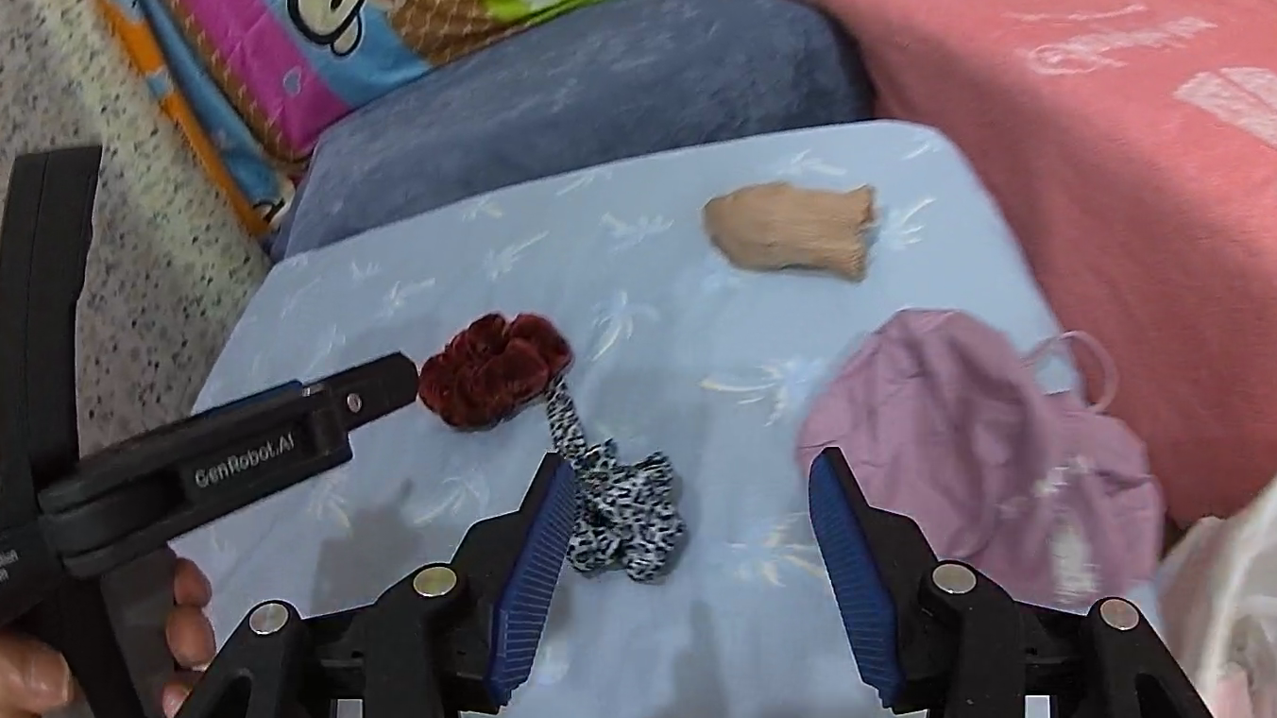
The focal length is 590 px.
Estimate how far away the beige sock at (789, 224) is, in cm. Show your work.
True span ≈ 4.7 cm
Opposite edges: (787, 269), (791, 183)
Apparent span = √((791 − 787)² + (269 − 183)²) = 86 px
Distance = focal length × true span ÷ apparent span = 590 × 4.7 ÷ 86 = 32.2 cm
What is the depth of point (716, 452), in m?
0.253
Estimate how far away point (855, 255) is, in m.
0.288
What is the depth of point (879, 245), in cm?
31.5
